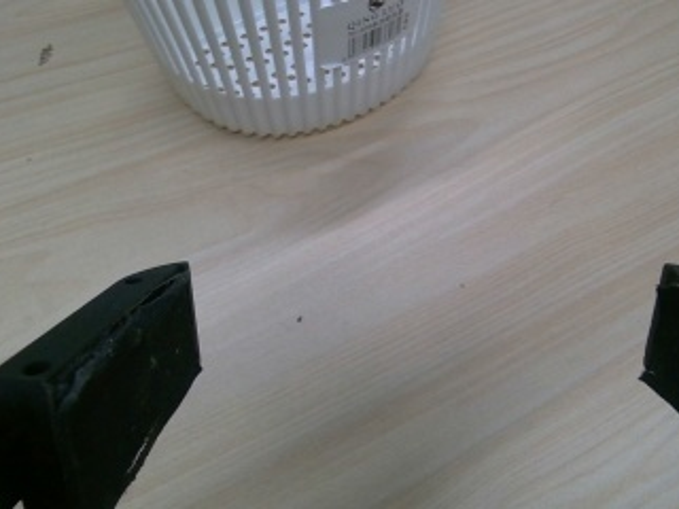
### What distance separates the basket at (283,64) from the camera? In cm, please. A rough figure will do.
I'd estimate 19 cm.

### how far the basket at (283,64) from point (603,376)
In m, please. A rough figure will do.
My estimate is 0.18 m.

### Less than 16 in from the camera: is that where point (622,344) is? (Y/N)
Y

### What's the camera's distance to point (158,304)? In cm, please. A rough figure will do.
8 cm, roughly.

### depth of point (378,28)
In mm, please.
The depth is 188 mm.

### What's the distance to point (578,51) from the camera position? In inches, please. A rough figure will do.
Point (578,51) sits about 10 in away.

